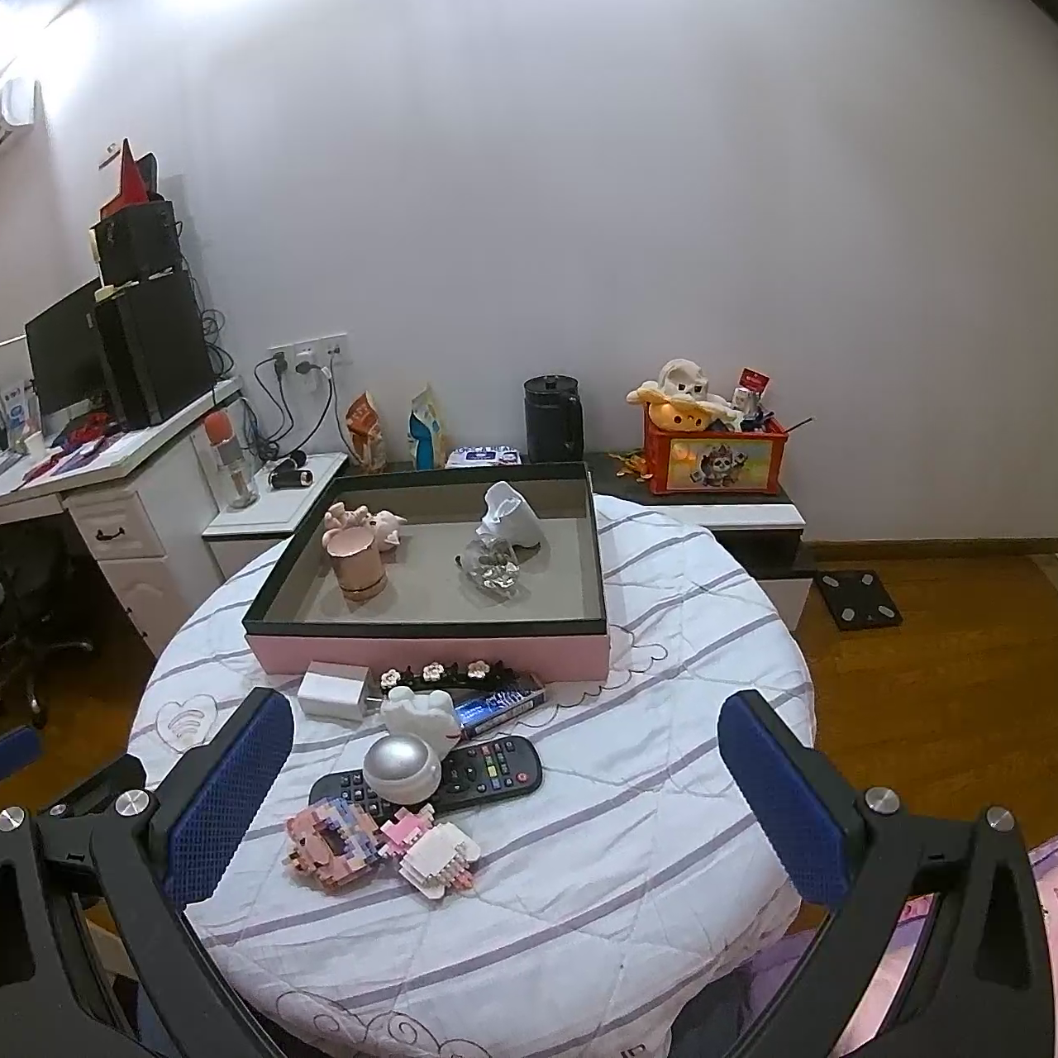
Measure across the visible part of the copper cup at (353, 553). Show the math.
Physical size ≈ 6.7 cm
Edge pixels: (346, 528), (367, 599)
Size in pixels = √((367 − 346)² + (599 − 528)²) = 74 px
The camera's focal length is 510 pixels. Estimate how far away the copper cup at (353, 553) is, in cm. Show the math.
Depth = focal length × physical size / size in pixels = 510 × 6.7 / 74 = 46.2 cm
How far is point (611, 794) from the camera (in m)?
0.28
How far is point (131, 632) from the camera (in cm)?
150.6
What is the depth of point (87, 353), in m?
1.10
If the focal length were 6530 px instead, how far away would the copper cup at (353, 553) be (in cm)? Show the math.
Depth = focal length × physical size / size in pixels = 6530 × 6.7 / 74 = 591.2 cm
